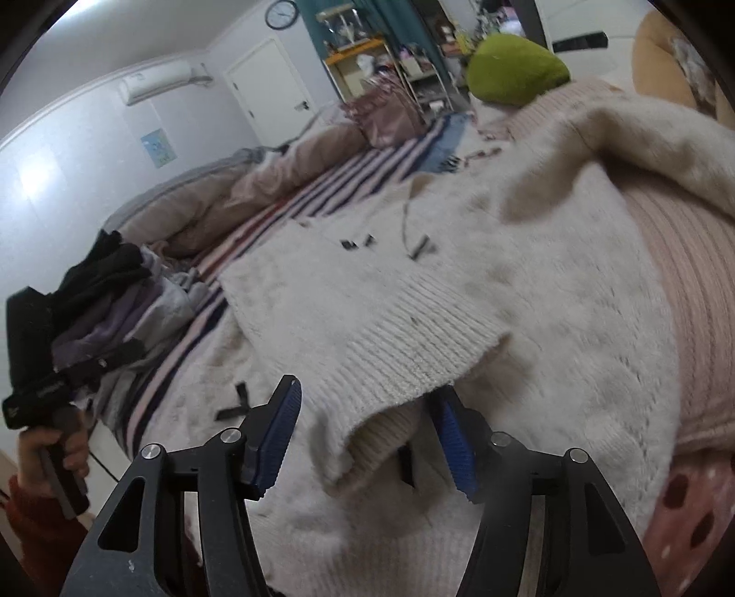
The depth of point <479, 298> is 5.6 in.
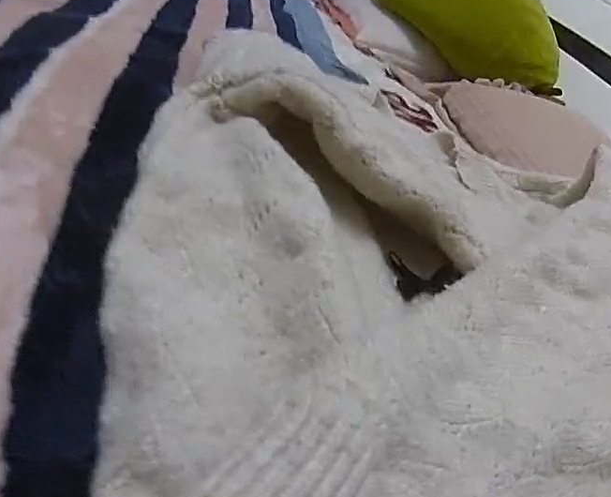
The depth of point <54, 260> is 6.6 in.
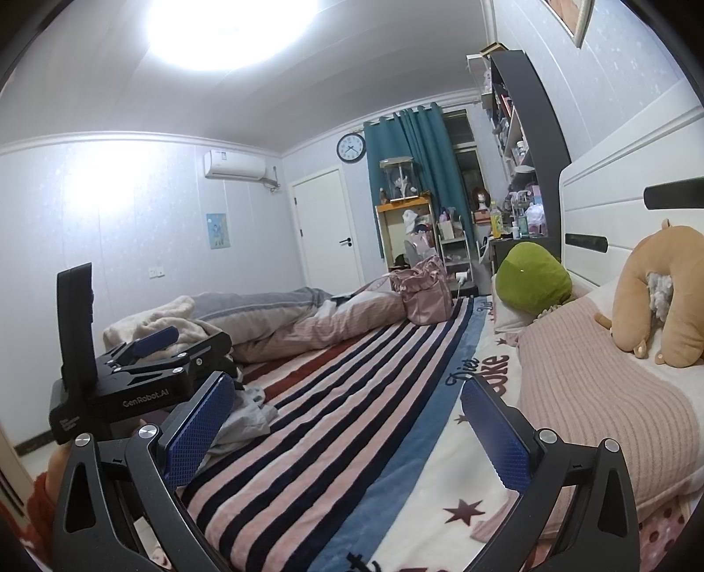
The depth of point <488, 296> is 52.1 in.
